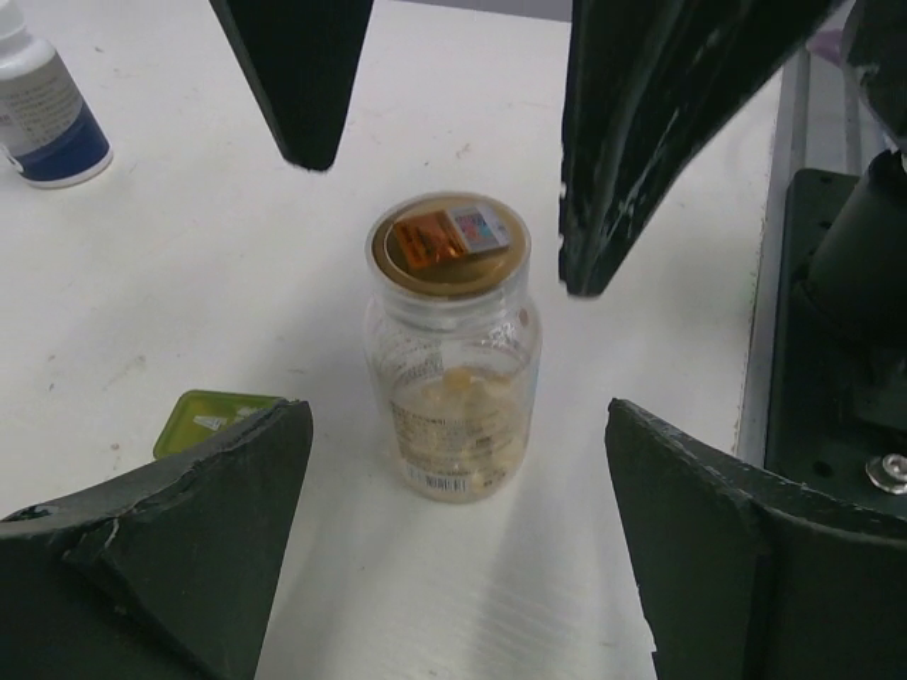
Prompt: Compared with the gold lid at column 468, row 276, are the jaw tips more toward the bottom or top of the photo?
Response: bottom

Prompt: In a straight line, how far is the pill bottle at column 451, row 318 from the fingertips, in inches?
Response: 1.3

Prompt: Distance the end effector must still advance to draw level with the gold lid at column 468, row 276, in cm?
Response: 1.0

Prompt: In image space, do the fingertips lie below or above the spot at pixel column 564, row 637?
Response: above

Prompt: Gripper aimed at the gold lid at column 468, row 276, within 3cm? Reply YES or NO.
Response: NO

